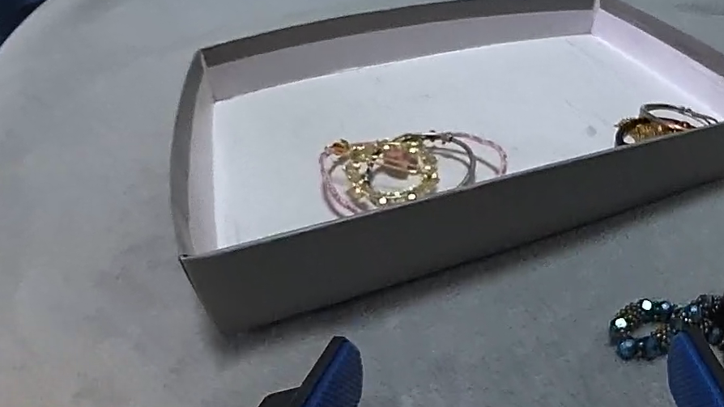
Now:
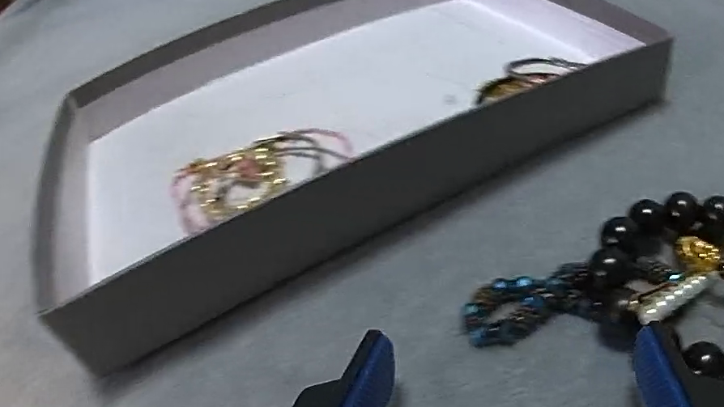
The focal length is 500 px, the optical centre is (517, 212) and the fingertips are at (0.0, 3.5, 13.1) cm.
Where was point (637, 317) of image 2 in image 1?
out of view
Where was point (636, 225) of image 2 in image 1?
out of view
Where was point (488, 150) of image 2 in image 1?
[629, 184]
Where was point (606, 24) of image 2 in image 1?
out of view
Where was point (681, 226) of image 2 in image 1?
out of view
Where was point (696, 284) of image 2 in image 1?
out of view
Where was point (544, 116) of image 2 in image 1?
[679, 162]
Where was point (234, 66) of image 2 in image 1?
[371, 59]
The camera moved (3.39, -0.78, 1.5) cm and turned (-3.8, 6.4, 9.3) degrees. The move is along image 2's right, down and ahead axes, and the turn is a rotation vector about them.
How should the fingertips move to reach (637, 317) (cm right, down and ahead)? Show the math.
Match in image 1: out of view, so can't triangulate
Depth by eye ~ 13.5 cm
Right of the camera ~ 3.4 cm
Down from the camera ~ 2.9 cm
From the fingertips = (right, down, depth) - fingertips = (3.4, 2.9, 13.5) - (0.0, 3.5, 13.1) = (3.4, -0.6, 0.4) cm
Would closing now pinch that exact spot? maybe
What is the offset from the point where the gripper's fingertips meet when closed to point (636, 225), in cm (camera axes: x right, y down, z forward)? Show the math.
Match in image 1: out of view, so can't triangulate
Depth by eye ~ 16.3 cm
Right of the camera = (x - centre x) * depth / focal length = (636 - 517) * 16.3 / 500 = 3.9 cm
Down from the camera = (y - centre y) * depth / focal length = (225 - 212) * 16.3 / 500 = 0.4 cm
From the fingertips = (right, down, depth) - fingertips = (3.9, 0.4, 16.3) - (0.0, 3.5, 13.1) = (3.9, -3.1, 3.2) cm
Would closing now pinch that exact spot? no
